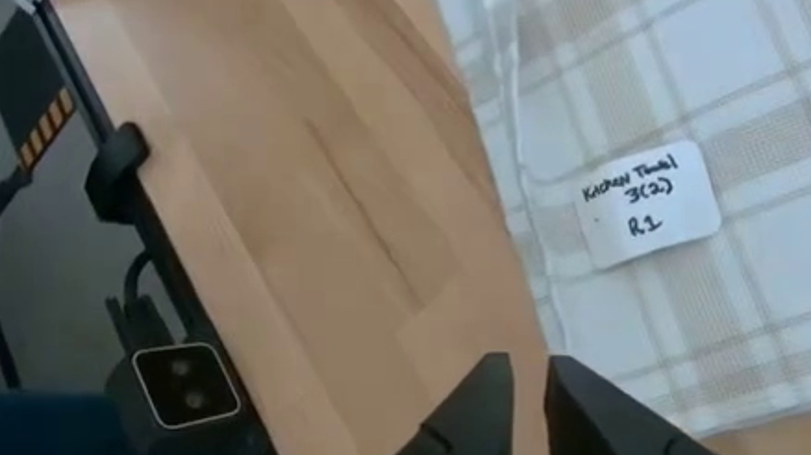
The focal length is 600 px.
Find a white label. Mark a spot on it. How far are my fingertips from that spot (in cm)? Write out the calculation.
Where the fingertips would meet: at (534, 373), depth ≈ 10.9 cm
White label: at (648, 211), depth ≈ 21.6 cm
Ahead = object depth - fingertip depth = 21.6 - 10.9 = 10.7 cm
Right of the fingertips ≈ 5.2 cm
Down from the fingertips ≈ -4.0 cm
Straight-line distance = √(ahead² + right² + down²) = √(10.7² + 5.2² + (-4.0)²) = 12.6 cm
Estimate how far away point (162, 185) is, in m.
0.34
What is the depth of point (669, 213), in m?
0.21
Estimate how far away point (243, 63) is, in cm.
31.7
